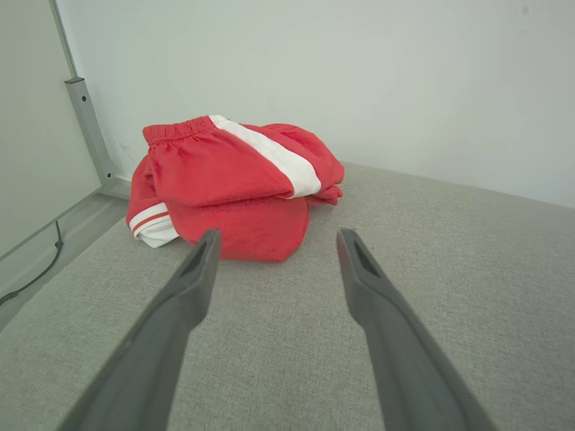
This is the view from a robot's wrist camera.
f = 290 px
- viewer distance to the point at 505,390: 0.209 meters
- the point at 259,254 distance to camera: 0.260 meters
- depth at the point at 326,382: 0.209 meters
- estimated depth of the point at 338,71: 0.547 meters
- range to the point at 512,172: 0.571 meters
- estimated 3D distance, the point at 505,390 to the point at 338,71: 0.523 meters
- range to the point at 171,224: 0.283 meters
